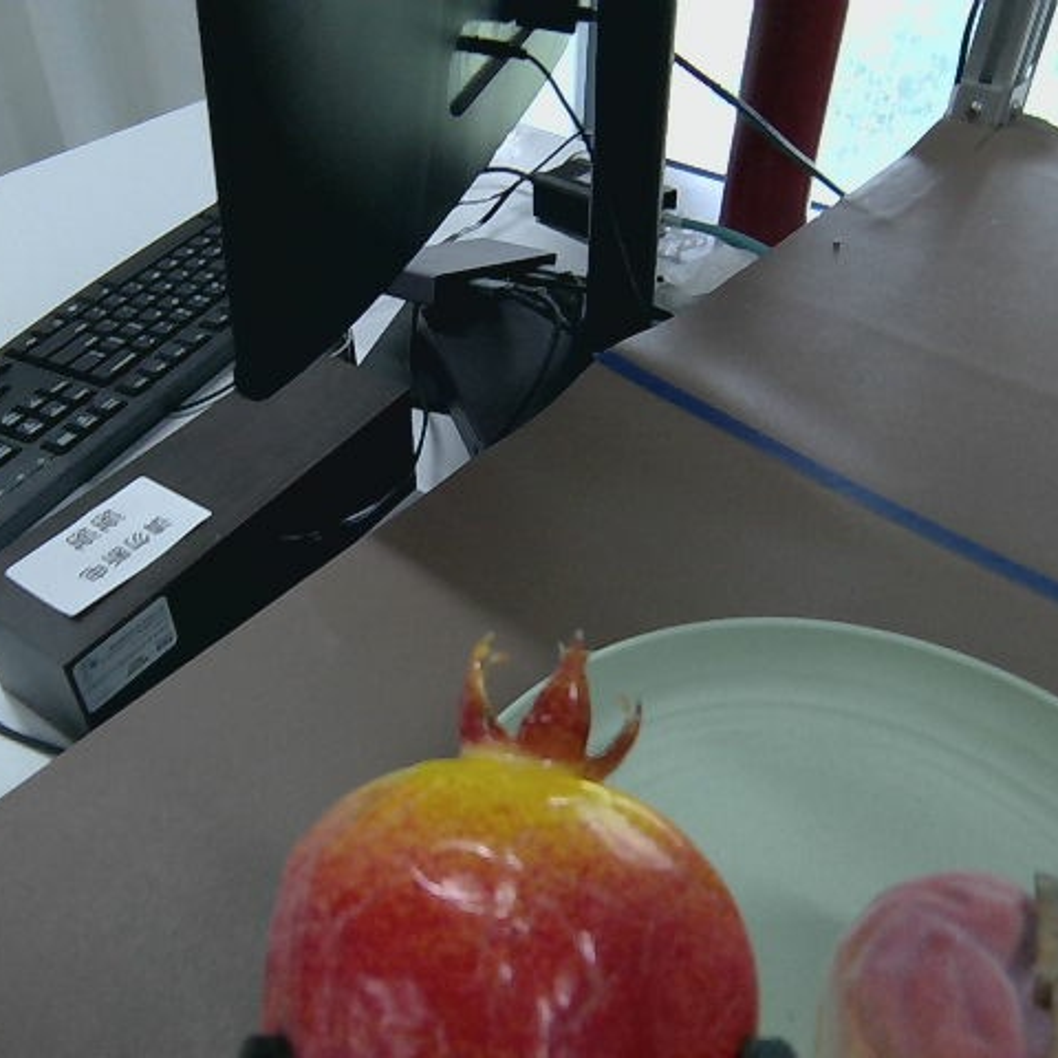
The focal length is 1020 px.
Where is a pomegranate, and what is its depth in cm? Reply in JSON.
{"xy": [488, 902], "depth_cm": 13.2}
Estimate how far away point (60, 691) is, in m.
0.424
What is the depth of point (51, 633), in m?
0.420
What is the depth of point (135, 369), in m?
0.645
